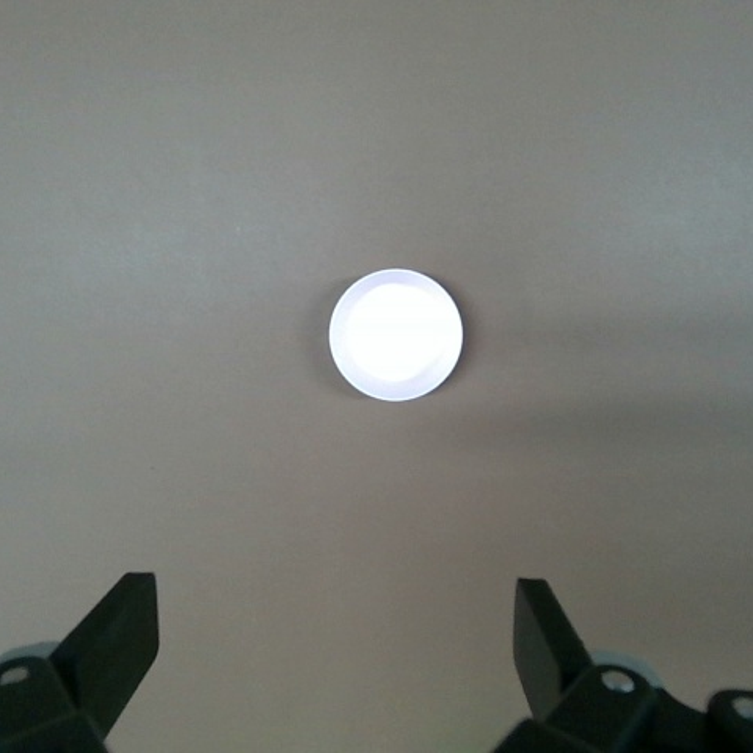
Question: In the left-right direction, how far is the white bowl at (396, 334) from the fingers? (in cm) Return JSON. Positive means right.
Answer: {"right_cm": 3.0}

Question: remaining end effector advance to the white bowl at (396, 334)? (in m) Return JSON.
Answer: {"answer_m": 0.432}

